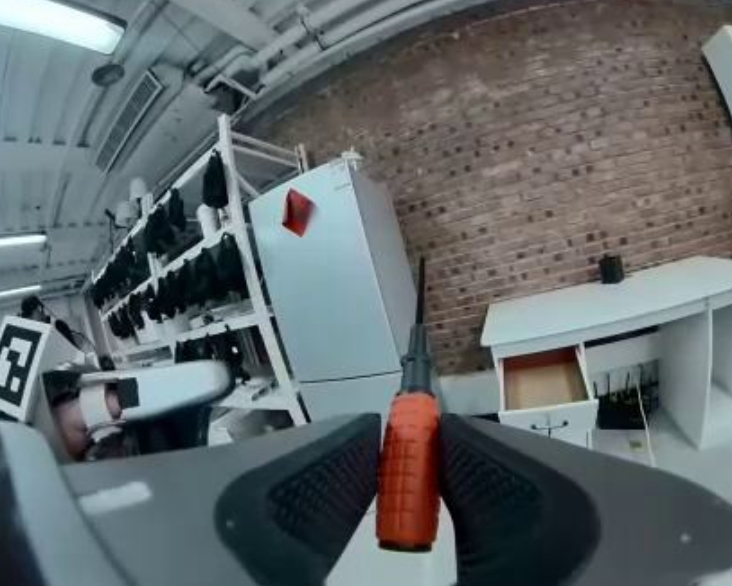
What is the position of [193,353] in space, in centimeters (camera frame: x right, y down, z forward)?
(-102.8, 35.5, 152.0)

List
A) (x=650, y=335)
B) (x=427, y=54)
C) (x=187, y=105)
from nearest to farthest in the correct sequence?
1. (x=650, y=335)
2. (x=427, y=54)
3. (x=187, y=105)

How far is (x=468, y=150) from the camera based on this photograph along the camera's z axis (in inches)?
51.24

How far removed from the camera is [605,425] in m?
1.01

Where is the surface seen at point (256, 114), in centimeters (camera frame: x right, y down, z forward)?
(-92.5, -140.6, 192.4)

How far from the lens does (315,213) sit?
1.05 meters

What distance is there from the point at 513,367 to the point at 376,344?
0.56 meters

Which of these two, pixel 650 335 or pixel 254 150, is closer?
pixel 650 335

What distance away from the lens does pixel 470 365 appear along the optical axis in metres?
1.51

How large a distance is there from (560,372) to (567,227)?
2.542 ft

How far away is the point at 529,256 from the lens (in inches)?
49.60

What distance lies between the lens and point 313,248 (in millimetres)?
1083

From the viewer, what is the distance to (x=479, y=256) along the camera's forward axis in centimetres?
138.2

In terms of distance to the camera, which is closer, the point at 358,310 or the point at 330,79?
the point at 358,310

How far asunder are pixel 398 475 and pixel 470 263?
1.45 meters

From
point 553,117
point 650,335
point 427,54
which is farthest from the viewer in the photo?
point 427,54

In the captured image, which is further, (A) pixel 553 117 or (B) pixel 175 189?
(B) pixel 175 189

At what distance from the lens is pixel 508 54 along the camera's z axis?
3.553 feet

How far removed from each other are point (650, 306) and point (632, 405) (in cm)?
83.8

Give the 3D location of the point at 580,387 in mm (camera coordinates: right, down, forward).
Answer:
(751, 354, 767)

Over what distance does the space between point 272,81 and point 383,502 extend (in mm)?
2168

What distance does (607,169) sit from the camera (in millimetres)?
986

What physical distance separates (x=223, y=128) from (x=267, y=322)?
95.6 centimetres
